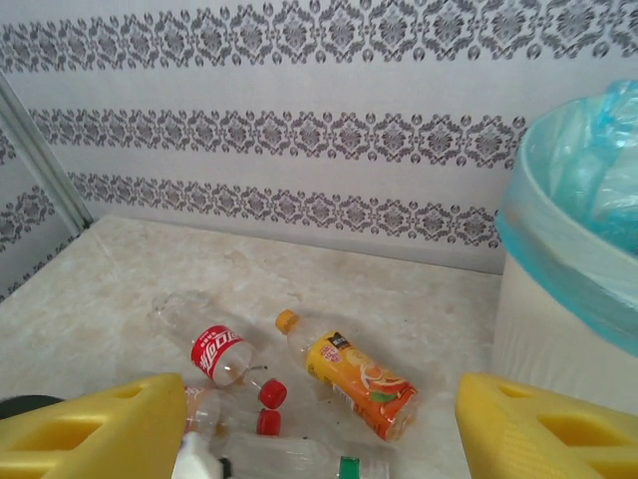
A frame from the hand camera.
Relative to the fingertips, the closer of the orange-label bottle at pixel (354,379) and the red-label bottle at pixel (214,349) is the orange-label bottle.
To be level with the bin at pixel (558,300), the gripper must still advance 0.135m.
In the left-right direction, the bin at pixel (558,300) is displaced from the claw by 0.150m to the right.
